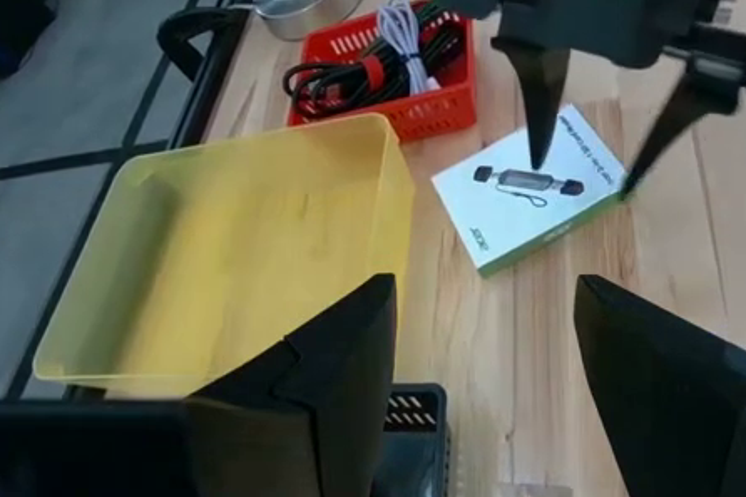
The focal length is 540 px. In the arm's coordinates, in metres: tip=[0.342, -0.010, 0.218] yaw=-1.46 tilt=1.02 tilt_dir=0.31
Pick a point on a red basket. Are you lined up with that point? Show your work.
Red basket: pixel (387, 59)
Spot straight below the gripper: (595, 486)
Offset right in the image ≈ -0.110 m
Offset up in the image ≈ 0.310 m
Image right, in the arm's axes = (cos(yaw), sin(yaw)) = (cos(-1.46), sin(-1.46)) = (0.111, -0.994)
Image up, in the arm's axes = (-sin(yaw), cos(yaw)) = (0.994, 0.111)
Move = offset right × image right + offset up × image up = -0.110 × (0.111, -0.994) + 0.310 × (0.994, 0.111) = (0.296, 0.144) m
Goal = tip + move = (0.342, -0.010) + (0.296, 0.144) = (0.638, 0.134) m
Length of the move = √(0.296² + 0.144²) = 0.329 m
Lined up (within 0.02 m)? 0.329 ≥ 0.02, so no
